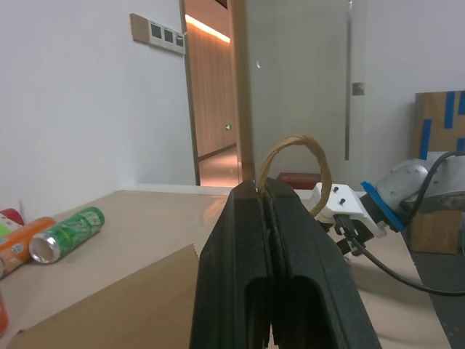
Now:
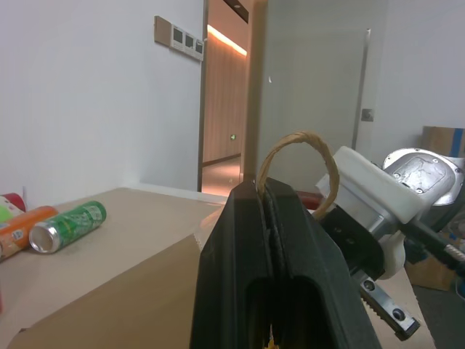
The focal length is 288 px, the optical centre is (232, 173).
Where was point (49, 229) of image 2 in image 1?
[48, 239]
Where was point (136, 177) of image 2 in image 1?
[132, 178]
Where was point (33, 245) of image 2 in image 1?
[34, 257]
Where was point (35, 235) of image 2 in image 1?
[35, 247]
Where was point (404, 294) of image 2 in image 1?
[401, 263]
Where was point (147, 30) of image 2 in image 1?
[123, 30]
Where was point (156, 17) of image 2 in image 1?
[131, 15]
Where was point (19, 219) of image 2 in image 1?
[17, 233]
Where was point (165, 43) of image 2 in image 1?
[144, 40]
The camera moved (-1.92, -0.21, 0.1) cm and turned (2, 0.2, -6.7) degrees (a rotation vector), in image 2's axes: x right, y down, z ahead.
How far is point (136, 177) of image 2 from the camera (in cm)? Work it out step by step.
Same point in image 1: (132, 178)
Lens distortion: small
With the camera's turn undone = (132, 178) rotated by (-2, -0.2, 6.7) degrees = (130, 176)
Disparity in x = 130 - 136 = -6 px, too small to triangulate
Depth ~ 98.4 cm
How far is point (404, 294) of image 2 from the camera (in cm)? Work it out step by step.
Same point in image 1: (401, 263)
Lens distortion: small
With the camera's turn undone = (401, 263) rotated by (-2, -0.2, 6.7) degrees = (389, 293)
Disparity in x = 389 - 404 = -15 px
Pixels from centre = 389 - 232 = 157 px
Depth = (focal length * move right - pixels from centre * move ahead) / disparity = (288 * (-1.92) - 157 * 0.1) / (-15) = (-552.96 - 15.7) / (-15) = -568.66 / (-15) = 37.9 cm
